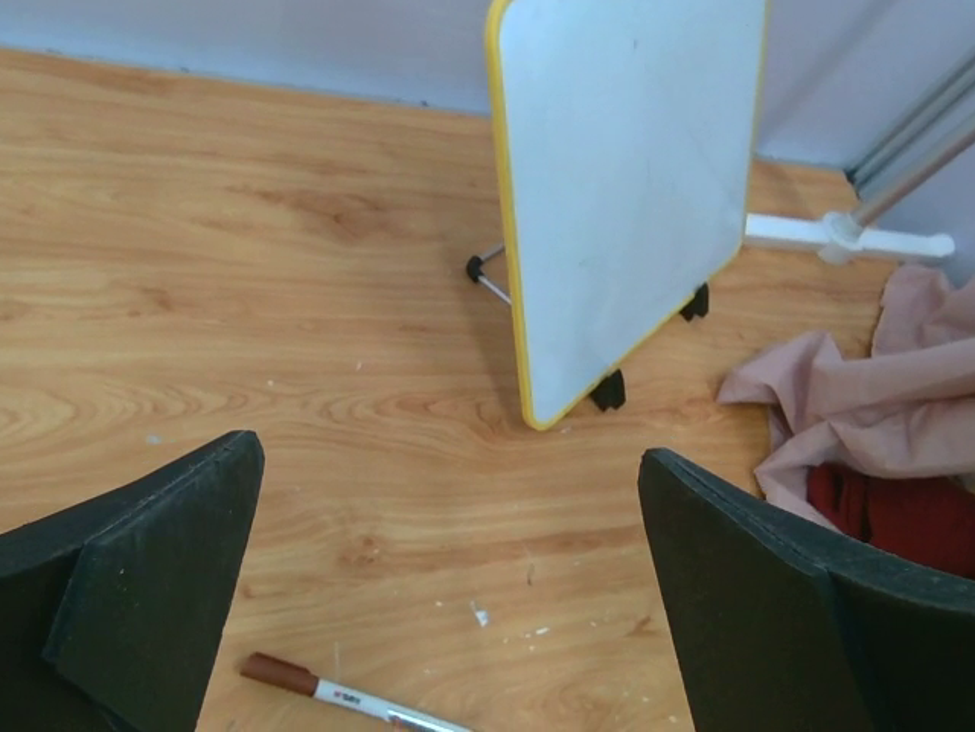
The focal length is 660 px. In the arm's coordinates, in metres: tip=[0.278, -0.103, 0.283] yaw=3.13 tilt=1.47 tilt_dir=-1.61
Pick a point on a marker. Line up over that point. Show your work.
Marker: at (265, 670)
Going straight down, the gripper lands at: (305, 666)
Offset right in the picture ≈ -0.022 m
Offset up in the picture ≈ -0.005 m
Picture right, in the arm's axes = (cos(yaw), sin(yaw)) = (cos(3.13), sin(3.13)) = (-1.000, 0.012)
Picture up, in the arm's axes = (-sin(yaw), cos(yaw)) = (-0.012, -1.000)
Move = offset right × picture right + offset up × picture up = -0.022 × (-1.000, 0.012) + (-0.005) × (-0.012, -1.000) = (0.022, 0.005) m
New position = tip + move = (0.278, -0.103) + (0.022, 0.005) = (0.300, -0.098) m
Distance to move = √(0.022² + 0.005²) = 0.023 m
Already lined up (within 0.02 m)? 0.023 ≥ 0.02, so no
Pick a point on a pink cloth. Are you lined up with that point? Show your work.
Pink cloth: at (962, 400)
Going straight down, the gripper lands at: (305, 666)
Offset right in the picture ≈ 0.393 m
Offset up in the picture ≈ 0.168 m
Picture right, in the arm's axes = (cos(yaw), sin(yaw)) = (cos(3.13), sin(3.13)) = (-1.000, 0.012)
Picture up, in the arm's axes = (-sin(yaw), cos(yaw)) = (-0.012, -1.000)
Move = offset right × picture right + offset up × picture up = 0.393 × (-1.000, 0.012) + 0.168 × (-0.012, -1.000) = (-0.395, -0.163) m
New position = tip + move = (0.278, -0.103) + (-0.395, -0.163) = (-0.117, -0.266) m
Distance to move = √((-0.395)² + (-0.163)²) = 0.427 m
Lined up (within 0.02 m)? 0.427 ≥ 0.02, so no
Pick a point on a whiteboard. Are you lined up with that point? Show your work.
Whiteboard: at (625, 77)
Going straight down, the gripper lands at: (305, 666)
Offset right in the picture ≈ 0.128 m
Offset up in the picture ≈ 0.319 m
Picture right, in the arm's axes = (cos(yaw), sin(yaw)) = (cos(3.13), sin(3.13)) = (-1.000, 0.012)
Picture up, in the arm's axes = (-sin(yaw), cos(yaw)) = (-0.012, -1.000)
Move = offset right × picture right + offset up × picture up = 0.128 × (-1.000, 0.012) + 0.319 × (-0.012, -1.000) = (-0.132, -0.317) m
New position = tip + move = (0.278, -0.103) + (-0.132, -0.317) = (0.146, -0.420) m
Distance to move = √((-0.132)² + (-0.317)²) = 0.343 m
Lined up (within 0.02 m)? 0.343 ≥ 0.02, so no
